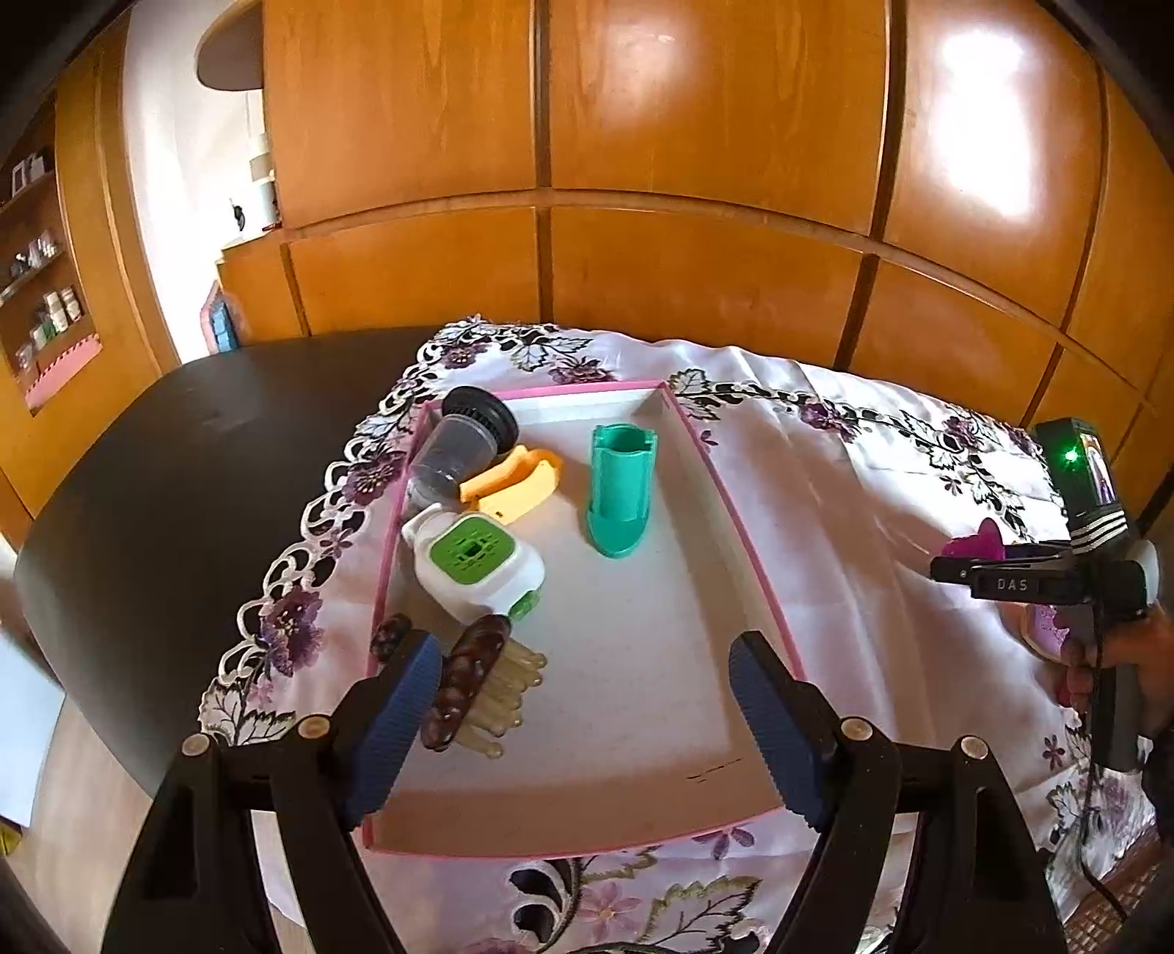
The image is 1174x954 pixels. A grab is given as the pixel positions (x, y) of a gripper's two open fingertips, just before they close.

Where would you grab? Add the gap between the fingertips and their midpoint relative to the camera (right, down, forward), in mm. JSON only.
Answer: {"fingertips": [[570, 479], [661, 506]], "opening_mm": 55, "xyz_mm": [17, -12, 253]}

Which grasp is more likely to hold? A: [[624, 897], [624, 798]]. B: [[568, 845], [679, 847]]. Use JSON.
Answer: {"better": "A", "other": "too_narrow"}

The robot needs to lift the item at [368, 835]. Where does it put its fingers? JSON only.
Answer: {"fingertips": [[566, 826], [569, 884]]}

